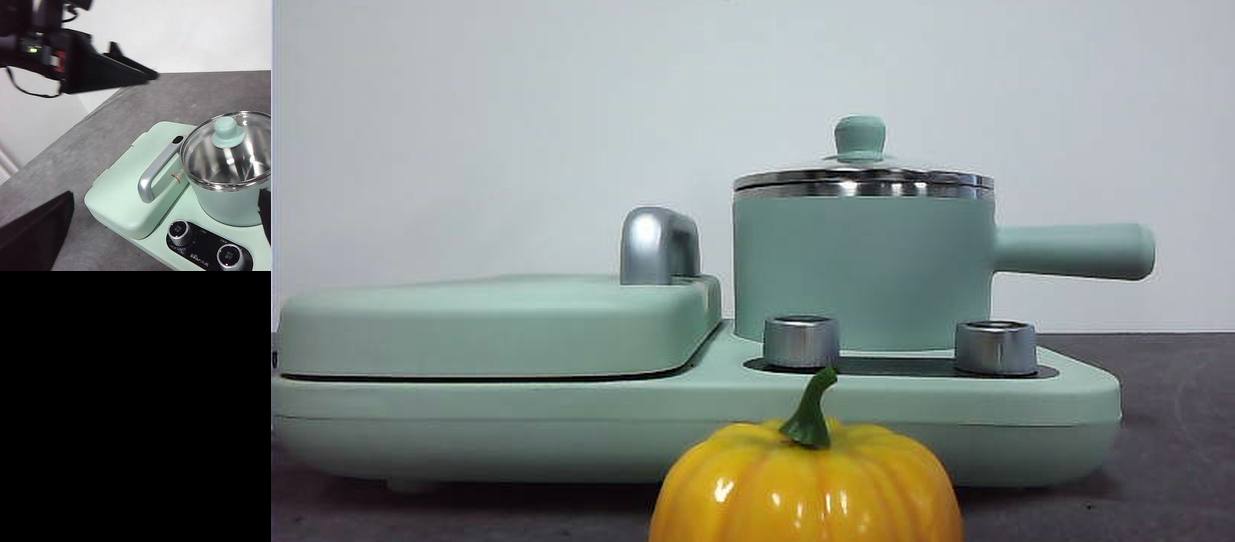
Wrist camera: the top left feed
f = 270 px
required lateral move for the steamer at 238,195 ... right
